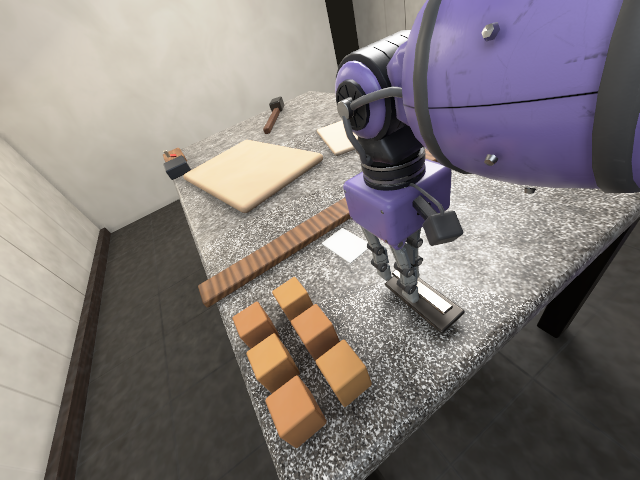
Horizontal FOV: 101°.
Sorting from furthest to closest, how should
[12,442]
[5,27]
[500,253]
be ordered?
1. [5,27]
2. [12,442]
3. [500,253]

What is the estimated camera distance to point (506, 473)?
0.753 meters

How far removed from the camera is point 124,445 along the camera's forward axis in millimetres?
1093

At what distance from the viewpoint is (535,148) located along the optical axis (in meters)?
0.108

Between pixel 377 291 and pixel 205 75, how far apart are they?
2.851m

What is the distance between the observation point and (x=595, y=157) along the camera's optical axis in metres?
0.095

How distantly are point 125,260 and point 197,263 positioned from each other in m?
0.796

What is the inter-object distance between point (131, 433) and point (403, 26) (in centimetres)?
384.3

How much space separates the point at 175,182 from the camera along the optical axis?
107.3 cm

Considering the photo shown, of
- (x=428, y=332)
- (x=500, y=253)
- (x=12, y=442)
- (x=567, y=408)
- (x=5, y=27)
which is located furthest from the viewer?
(x=5, y=27)

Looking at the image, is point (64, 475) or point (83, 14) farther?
point (83, 14)

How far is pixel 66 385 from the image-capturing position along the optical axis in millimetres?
1299

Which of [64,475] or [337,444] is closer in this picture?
[337,444]

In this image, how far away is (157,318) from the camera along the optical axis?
62.58 inches

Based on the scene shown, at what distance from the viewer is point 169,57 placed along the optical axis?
228.0cm

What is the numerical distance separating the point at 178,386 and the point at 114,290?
113.4cm

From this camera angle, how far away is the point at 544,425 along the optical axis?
80.4 centimetres

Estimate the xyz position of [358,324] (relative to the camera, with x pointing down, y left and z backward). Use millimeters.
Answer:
(128, -58, -399)

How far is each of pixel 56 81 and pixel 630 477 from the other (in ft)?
11.864

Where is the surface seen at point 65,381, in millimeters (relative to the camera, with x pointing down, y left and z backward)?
(707, 1272, -1318)

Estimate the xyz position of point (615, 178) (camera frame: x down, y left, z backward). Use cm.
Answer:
(-2.3, -11.2, -10.0)

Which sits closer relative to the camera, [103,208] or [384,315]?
[384,315]

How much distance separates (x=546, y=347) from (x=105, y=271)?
283.2cm
